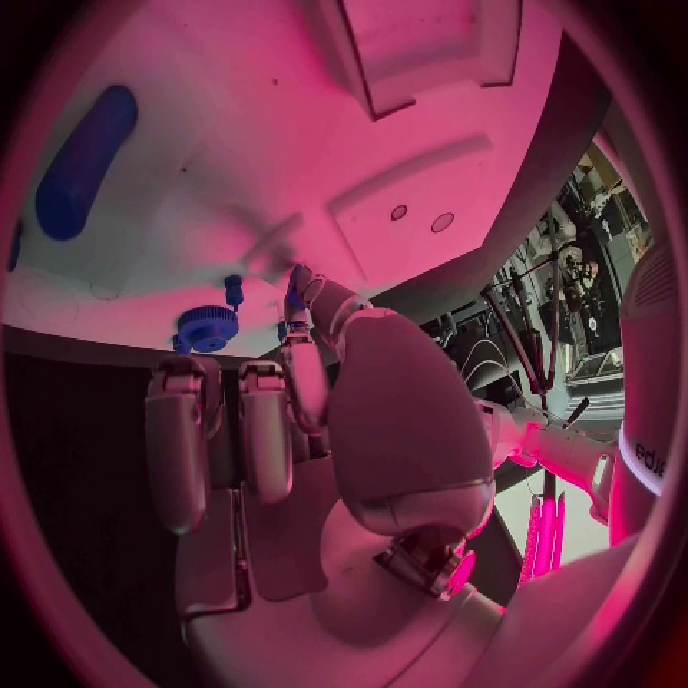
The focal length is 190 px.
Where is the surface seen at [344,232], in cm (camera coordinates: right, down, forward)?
(0.4, -5.9, 12.2)

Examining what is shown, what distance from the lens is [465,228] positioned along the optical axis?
15.5 centimetres

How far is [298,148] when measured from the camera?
7.1cm

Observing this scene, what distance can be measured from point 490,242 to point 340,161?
25.8 cm

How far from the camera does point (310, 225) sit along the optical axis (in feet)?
0.366

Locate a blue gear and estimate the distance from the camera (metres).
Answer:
(209, 328), 0.153 metres

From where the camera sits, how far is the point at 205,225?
85mm

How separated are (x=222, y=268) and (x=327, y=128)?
3.97 inches

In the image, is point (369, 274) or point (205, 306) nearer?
point (205, 306)

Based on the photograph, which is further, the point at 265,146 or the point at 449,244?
the point at 449,244

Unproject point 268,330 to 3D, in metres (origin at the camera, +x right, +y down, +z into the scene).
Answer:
(-0.095, -0.013, 0.247)

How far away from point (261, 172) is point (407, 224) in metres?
0.105

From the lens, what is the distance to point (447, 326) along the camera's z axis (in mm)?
1182

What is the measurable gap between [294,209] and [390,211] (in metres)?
0.062

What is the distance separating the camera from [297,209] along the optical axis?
10.3 cm

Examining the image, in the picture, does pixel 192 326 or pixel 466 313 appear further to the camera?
pixel 466 313

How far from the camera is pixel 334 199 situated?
0.345 ft

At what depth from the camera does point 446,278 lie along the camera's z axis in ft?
0.969

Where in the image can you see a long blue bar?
[85,162]
